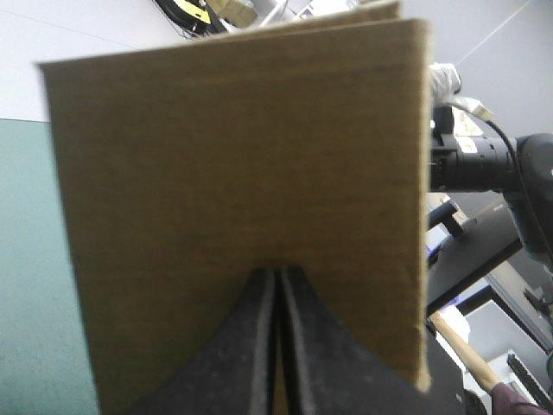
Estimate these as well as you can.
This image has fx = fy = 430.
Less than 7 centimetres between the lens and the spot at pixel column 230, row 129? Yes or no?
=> No
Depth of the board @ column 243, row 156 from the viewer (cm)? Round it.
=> 11
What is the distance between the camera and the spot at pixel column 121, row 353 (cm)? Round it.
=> 13
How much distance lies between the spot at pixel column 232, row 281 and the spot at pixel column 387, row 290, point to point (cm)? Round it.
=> 4
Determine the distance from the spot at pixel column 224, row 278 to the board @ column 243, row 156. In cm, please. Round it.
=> 4
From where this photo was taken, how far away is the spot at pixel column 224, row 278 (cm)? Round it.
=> 12
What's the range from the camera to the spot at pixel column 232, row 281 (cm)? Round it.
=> 12
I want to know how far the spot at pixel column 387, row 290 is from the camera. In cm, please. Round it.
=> 12
